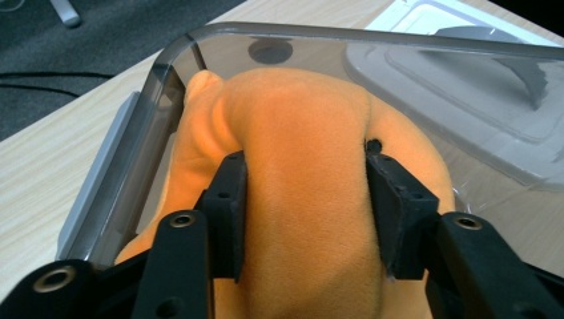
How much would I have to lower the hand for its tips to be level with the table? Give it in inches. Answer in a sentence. The drop is 5.1 inches.
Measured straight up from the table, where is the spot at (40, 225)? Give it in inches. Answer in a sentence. It's 0.0 inches up.
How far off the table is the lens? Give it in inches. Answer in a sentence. It's 9.1 inches up.
